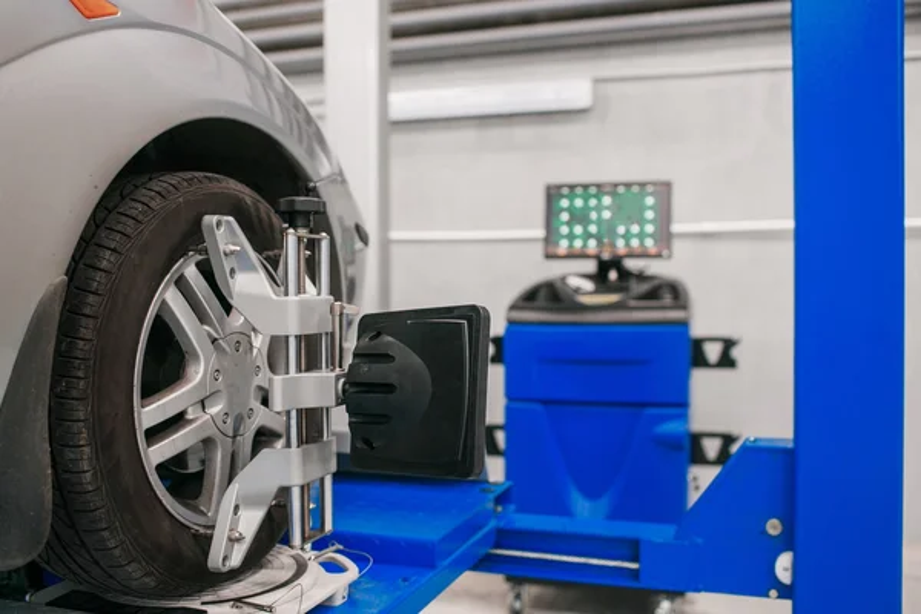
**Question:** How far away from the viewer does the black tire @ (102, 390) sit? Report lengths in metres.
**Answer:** about 1.98 metres

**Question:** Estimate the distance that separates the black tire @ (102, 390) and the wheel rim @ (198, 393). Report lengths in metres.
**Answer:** about 0.18 metres

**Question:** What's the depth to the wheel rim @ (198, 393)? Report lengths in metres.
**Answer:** about 2.11 metres

